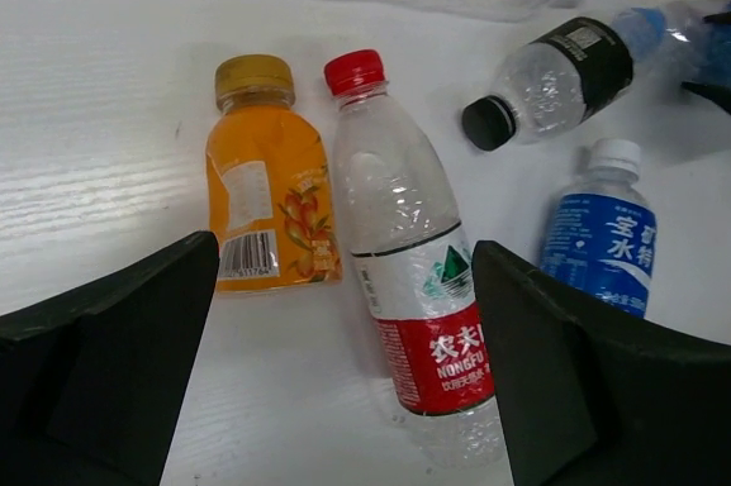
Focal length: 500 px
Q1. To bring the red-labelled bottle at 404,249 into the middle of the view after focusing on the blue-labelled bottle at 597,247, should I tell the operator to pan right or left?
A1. Left

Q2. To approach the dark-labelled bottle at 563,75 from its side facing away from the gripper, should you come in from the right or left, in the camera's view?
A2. Right

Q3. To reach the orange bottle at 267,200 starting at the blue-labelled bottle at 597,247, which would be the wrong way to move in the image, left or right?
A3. Right

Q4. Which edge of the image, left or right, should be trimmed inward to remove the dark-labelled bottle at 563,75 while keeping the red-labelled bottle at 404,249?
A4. Right

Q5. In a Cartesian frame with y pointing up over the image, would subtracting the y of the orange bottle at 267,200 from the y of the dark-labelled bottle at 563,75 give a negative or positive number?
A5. Positive

